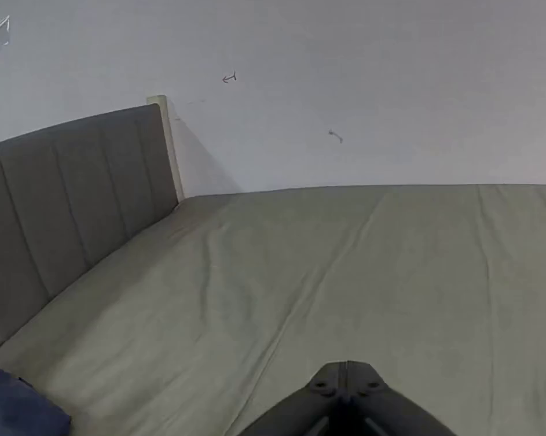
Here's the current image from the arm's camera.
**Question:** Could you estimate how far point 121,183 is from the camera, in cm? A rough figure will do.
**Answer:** 90 cm

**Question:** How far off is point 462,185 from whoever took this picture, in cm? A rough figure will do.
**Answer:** 89 cm

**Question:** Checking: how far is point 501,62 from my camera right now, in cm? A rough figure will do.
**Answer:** 76 cm

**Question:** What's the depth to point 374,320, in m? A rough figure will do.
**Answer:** 0.43 m

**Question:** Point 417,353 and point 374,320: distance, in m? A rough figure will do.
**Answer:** 0.09 m

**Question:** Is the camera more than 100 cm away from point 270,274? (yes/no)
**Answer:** No

